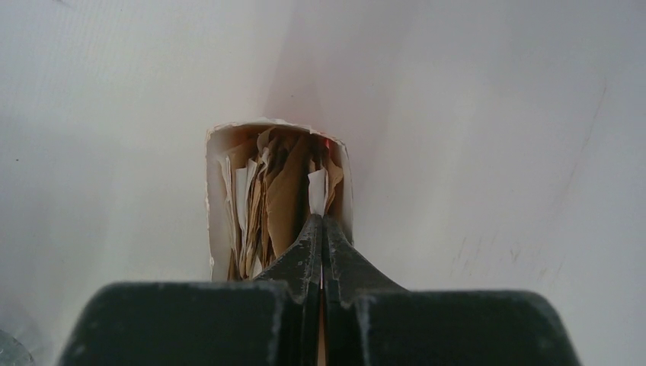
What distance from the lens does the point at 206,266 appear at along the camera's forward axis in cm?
26.1

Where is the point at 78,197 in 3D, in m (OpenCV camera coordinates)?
(-0.182, 0.010, 0.240)

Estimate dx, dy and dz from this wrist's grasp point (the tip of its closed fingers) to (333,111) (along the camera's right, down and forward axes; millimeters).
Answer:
(7, -73, 109)

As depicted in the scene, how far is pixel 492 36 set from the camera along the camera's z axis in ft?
0.885

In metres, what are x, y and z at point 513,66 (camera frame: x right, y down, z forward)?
(0.158, -0.099, 0.276)

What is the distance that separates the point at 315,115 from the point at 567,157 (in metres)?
0.232

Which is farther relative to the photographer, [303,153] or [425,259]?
[425,259]

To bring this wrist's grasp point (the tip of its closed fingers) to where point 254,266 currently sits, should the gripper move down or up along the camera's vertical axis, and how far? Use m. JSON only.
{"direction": "down", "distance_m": 0.021}

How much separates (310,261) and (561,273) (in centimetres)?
32.6

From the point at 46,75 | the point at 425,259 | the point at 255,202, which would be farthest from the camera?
the point at 425,259

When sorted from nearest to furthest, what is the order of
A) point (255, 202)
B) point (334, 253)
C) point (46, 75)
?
point (334, 253), point (255, 202), point (46, 75)

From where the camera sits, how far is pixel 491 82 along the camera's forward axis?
275mm

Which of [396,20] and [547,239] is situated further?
[547,239]

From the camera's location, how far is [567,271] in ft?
1.024

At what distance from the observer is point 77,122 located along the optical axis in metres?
0.233

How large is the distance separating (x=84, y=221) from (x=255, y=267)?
0.574 ft

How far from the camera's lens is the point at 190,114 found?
0.799 feet

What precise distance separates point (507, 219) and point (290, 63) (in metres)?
0.232

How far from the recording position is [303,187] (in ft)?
0.502

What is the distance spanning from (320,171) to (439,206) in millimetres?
171

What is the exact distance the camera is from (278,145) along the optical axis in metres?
0.154

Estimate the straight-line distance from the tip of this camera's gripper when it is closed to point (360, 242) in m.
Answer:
0.135

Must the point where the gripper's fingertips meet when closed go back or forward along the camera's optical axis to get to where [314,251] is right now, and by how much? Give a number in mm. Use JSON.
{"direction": "back", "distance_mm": 51}

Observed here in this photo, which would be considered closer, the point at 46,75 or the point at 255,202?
the point at 255,202

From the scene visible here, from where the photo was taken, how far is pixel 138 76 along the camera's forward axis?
235mm

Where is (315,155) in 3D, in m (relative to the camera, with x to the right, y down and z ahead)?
(-0.005, -0.013, 0.157)

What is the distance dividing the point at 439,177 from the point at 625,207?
0.641ft
